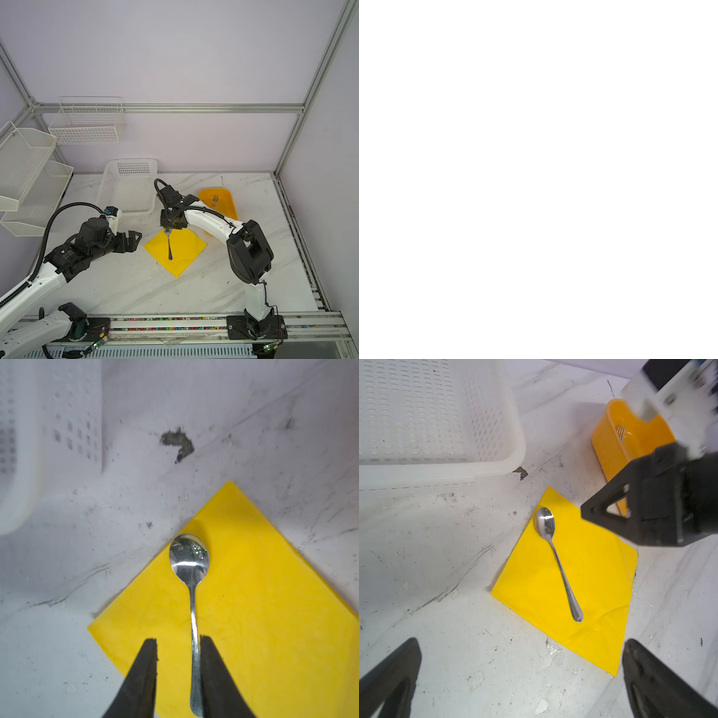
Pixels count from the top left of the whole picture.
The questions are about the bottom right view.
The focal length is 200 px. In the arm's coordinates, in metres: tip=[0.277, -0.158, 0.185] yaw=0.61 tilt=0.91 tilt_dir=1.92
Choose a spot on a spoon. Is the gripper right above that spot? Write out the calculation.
Spoon: at (559, 564)
Where the gripper would land: (478, 637)
Offset right in the picture ≈ 0.112 m
Offset up in the picture ≈ 0.092 m
Picture right, in the arm's axes = (cos(yaw), sin(yaw)) = (cos(0.61), sin(0.61)) = (0.820, 0.573)
Picture up, in the arm's axes = (-sin(yaw), cos(yaw)) = (-0.573, 0.820)
Move = offset right × picture right + offset up × picture up = 0.112 × (0.820, 0.573) + 0.092 × (-0.573, 0.820) = (0.039, 0.140) m
Target = tip + move = (0.277, -0.158) + (0.039, 0.140) = (0.316, -0.018) m
Distance to move = √(0.039² + 0.140²) = 0.145 m
Lined up (within 0.02 m)? 0.145 ≥ 0.02, so no
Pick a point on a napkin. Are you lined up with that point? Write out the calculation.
Napkin: at (593, 577)
Where the gripper would land: (478, 637)
Offset right in the picture ≈ 0.171 m
Offset up in the picture ≈ 0.077 m
Picture right, in the arm's axes = (cos(yaw), sin(yaw)) = (cos(0.61), sin(0.61)) = (0.820, 0.573)
Picture up, in the arm's axes = (-sin(yaw), cos(yaw)) = (-0.573, 0.820)
Move = offset right × picture right + offset up × picture up = 0.171 × (0.820, 0.573) + 0.077 × (-0.573, 0.820) = (0.096, 0.161) m
Target = tip + move = (0.277, -0.158) + (0.096, 0.161) = (0.373, 0.003) m
Distance to move = √(0.096² + 0.161²) = 0.187 m
Lined up (within 0.02 m)? 0.187 ≥ 0.02, so no
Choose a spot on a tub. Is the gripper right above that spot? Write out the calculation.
Tub: at (609, 452)
Where the gripper would land: (478, 637)
Offset right in the picture ≈ 0.208 m
Offset up in the picture ≈ 0.285 m
Picture right, in the arm's axes = (cos(yaw), sin(yaw)) = (cos(0.61), sin(0.61)) = (0.820, 0.573)
Picture up, in the arm's axes = (-sin(yaw), cos(yaw)) = (-0.573, 0.820)
Move = offset right × picture right + offset up × picture up = 0.208 × (0.820, 0.573) + 0.285 × (-0.573, 0.820) = (0.007, 0.353) m
Target = tip + move = (0.277, -0.158) + (0.007, 0.353) = (0.284, 0.195) m
Distance to move = √(0.007² + 0.353²) = 0.353 m
Lined up (within 0.02 m)? 0.353 ≥ 0.02, so no
